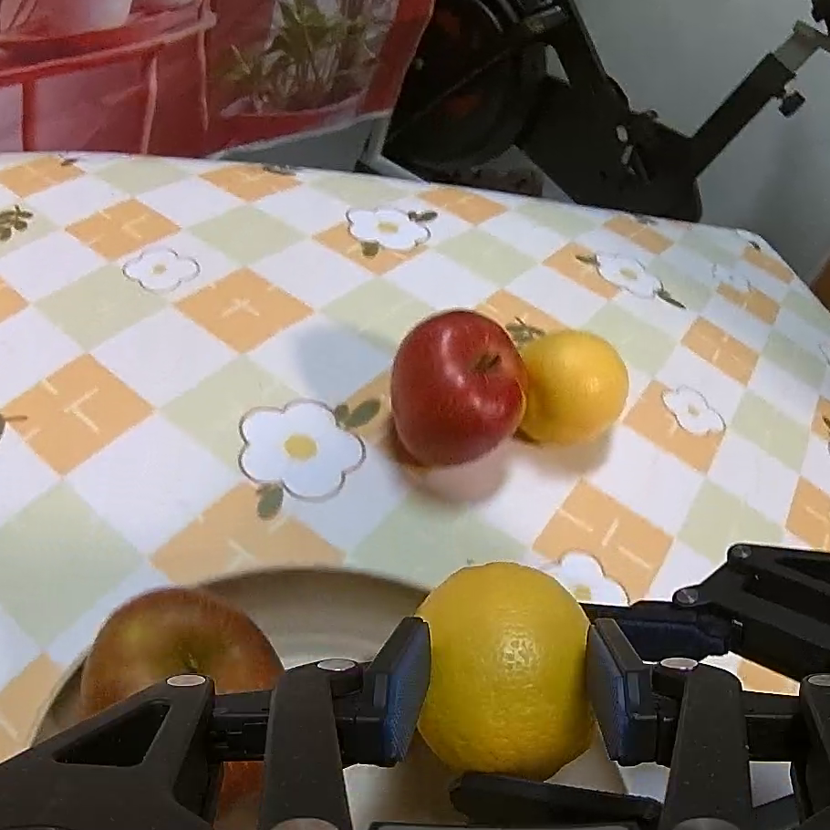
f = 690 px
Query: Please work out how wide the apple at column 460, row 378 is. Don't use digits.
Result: Six centimetres
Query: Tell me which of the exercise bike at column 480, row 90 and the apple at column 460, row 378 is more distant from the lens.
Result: The exercise bike
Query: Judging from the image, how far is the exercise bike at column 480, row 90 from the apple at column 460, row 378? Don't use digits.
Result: One hundred nineteen centimetres
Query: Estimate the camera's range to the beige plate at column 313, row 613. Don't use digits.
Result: Twenty-two centimetres
